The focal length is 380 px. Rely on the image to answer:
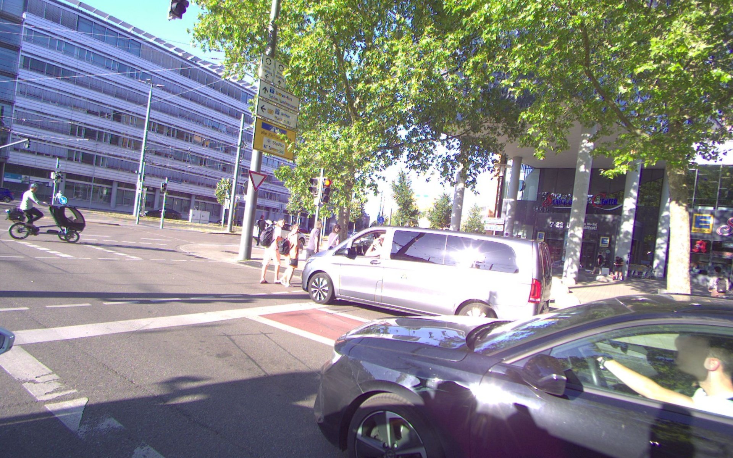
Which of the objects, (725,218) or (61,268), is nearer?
(61,268)

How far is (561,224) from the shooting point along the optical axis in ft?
110

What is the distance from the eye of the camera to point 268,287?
967 cm

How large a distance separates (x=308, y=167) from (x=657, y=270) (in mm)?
31434

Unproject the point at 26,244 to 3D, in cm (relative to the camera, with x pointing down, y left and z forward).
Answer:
(16, 1034, 1139)

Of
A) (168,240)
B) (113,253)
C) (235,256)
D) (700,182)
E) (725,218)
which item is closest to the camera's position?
(113,253)

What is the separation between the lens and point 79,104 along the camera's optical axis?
5015cm

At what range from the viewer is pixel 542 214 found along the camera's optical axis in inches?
1380

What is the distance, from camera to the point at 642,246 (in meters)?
33.3

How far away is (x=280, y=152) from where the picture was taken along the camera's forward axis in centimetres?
1532

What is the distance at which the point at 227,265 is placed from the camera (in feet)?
42.8

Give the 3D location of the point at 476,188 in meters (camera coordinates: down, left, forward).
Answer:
(-2.59, -5.75, 20.01)

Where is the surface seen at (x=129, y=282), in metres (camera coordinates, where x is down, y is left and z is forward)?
(0.86, 4.97, 7.84)

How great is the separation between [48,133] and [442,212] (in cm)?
5071

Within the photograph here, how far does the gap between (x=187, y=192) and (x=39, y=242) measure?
2165 inches

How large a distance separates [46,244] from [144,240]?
19.8 feet

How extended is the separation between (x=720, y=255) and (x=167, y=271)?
1553 inches

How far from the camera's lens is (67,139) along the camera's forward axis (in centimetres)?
4947

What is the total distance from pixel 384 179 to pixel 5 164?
5600cm

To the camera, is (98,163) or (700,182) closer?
(700,182)

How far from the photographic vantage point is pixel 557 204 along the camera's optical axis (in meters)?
34.8

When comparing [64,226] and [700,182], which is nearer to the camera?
[64,226]

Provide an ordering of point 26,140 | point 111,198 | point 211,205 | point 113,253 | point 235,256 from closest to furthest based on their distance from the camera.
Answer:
point 113,253 → point 235,256 → point 26,140 → point 111,198 → point 211,205
